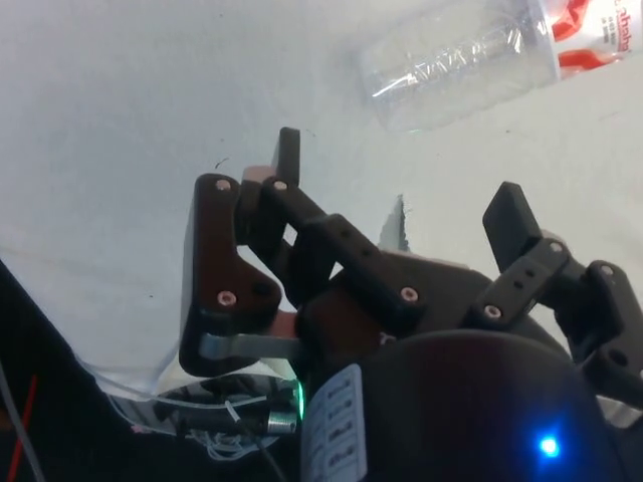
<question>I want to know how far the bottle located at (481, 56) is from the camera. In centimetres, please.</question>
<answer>41.8 cm</answer>
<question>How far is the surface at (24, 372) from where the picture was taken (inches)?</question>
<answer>40.4 in</answer>
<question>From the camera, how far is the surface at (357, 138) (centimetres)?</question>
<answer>47.5 cm</answer>
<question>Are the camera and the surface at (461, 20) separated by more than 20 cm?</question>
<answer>yes</answer>
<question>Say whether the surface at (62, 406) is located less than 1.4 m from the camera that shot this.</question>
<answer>yes</answer>
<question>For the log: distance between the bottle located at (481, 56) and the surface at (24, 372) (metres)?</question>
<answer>0.920 m</answer>
